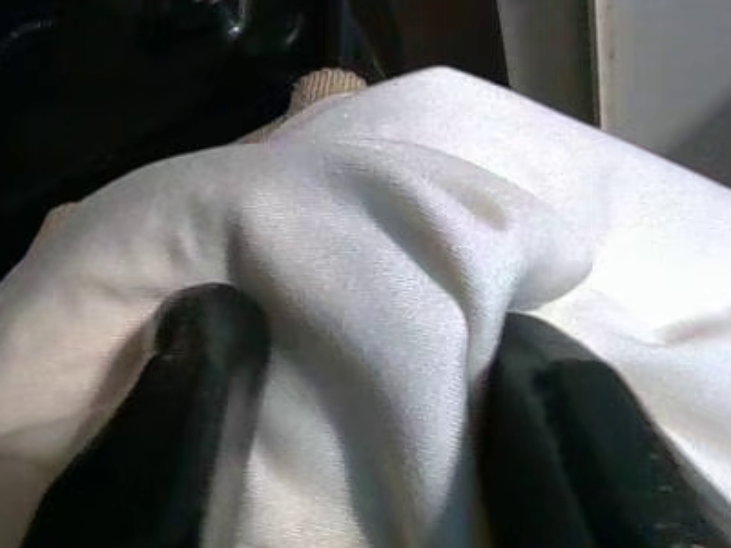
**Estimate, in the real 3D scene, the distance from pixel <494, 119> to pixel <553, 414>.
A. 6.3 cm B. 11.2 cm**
A

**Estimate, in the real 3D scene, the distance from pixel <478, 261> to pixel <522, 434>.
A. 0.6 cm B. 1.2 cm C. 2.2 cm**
C

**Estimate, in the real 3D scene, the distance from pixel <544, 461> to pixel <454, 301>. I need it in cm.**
2.3 cm.

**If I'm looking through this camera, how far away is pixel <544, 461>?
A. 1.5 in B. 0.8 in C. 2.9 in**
C

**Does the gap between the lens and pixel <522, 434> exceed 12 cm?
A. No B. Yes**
A

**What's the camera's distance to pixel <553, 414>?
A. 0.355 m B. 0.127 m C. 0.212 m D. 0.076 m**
D

